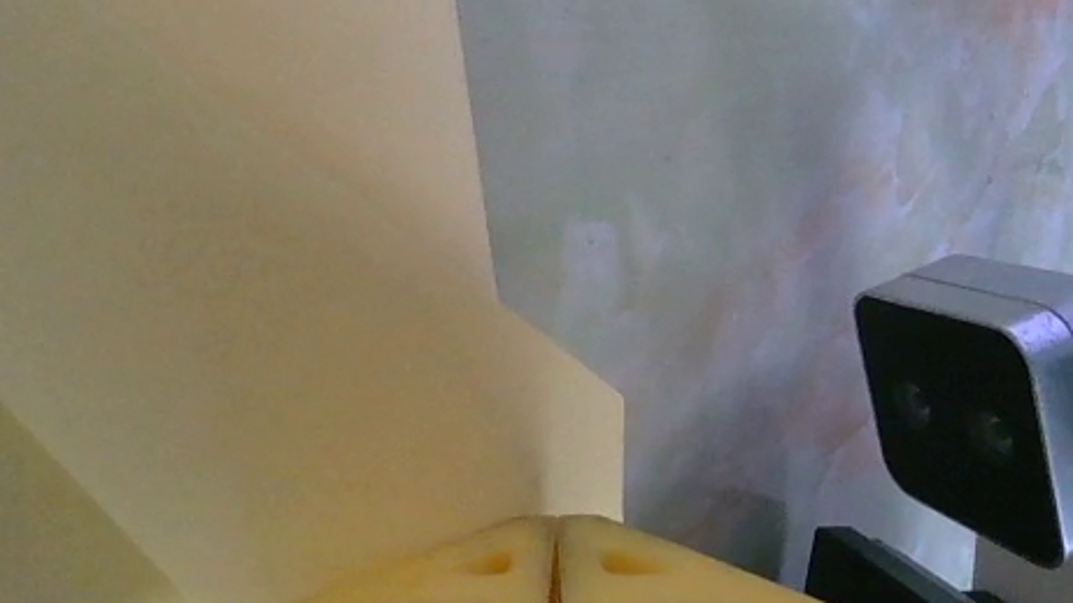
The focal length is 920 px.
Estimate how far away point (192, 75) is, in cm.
8.2
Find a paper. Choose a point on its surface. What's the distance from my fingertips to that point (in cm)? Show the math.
Where the fingertips would meet: pixel (557, 504), depth ≈ 9.5 cm
Paper: pixel (285, 399), depth ≈ 8.5 cm
Ahead = object depth - fingertip depth = 8.5 - 9.5 = -1.0 cm
Right of the fingertips ≈ -2.6 cm
Down from the fingertips ≈ -1.3 cm
Distance = √(ahead² + right² + down²) = √((-1.0)² + (-2.6)² + (-1.3)²) = 3.1 cm
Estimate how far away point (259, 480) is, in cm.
8.6
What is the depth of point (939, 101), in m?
0.227
